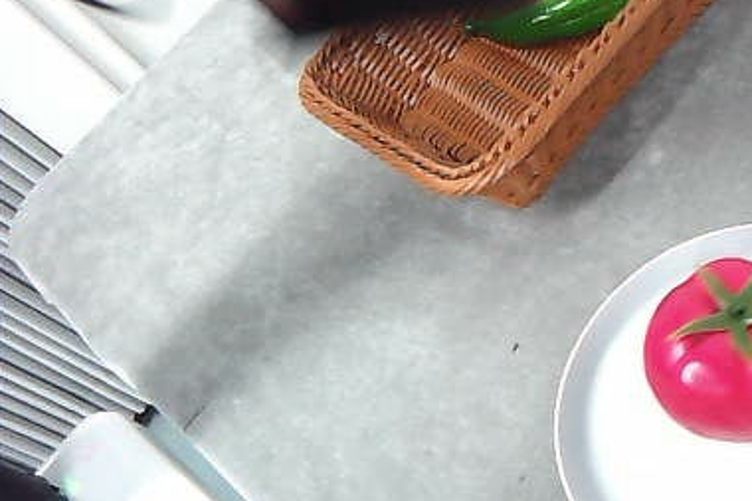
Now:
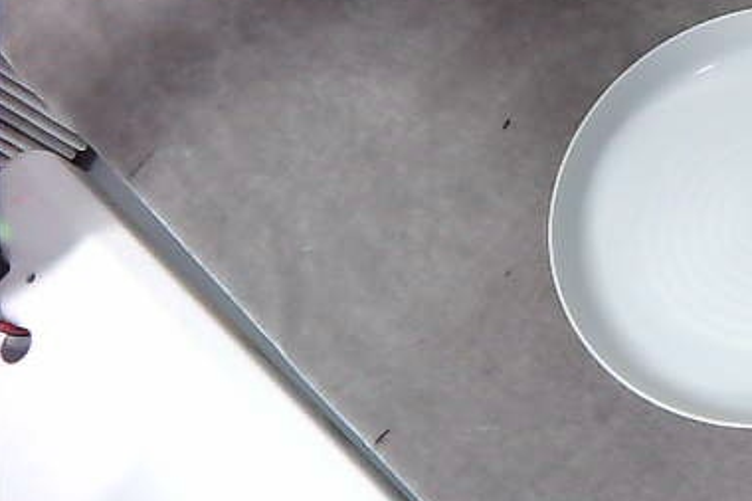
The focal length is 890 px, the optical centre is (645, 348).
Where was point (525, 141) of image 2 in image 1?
[531, 360]
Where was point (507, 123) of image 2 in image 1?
[516, 346]
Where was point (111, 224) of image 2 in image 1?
[168, 472]
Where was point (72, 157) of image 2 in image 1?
[132, 417]
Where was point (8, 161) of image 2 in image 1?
[74, 427]
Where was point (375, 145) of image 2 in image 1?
[401, 377]
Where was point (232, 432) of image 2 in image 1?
out of view
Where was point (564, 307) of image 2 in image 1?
out of view
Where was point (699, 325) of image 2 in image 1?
out of view
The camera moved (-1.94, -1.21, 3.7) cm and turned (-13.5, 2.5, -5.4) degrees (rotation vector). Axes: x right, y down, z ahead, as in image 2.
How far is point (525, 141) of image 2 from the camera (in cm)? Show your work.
In image 1: (531, 360)
Lens distortion: small
Corrected for the turn = (531, 360) rotated by (13.5, -2.5, 5.4) degrees = (497, 133)
Parallax in x = 497 - 525 = -28 px
Pixels from centre = 497 - 645 = -148 px
Depth = (focal length × move right - pixels from centre × move ahead) / parallax = (890 × (-1.94) - (-148) × 3.7) / (-28) = (-1726.6 - (-547.6)) / (-28) = -1179 / (-28) = 42.1 cm
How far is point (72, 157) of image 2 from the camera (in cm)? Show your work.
In image 1: (132, 417)
Lens distortion: small
Corrected for the turn = (132, 417) rotated by (13.5, -2.5, 5.4) degrees = (76, 152)
Parallax in y = 152 - 157 = -5 px, too small to triangulate
Depth ≈ 50.9 cm
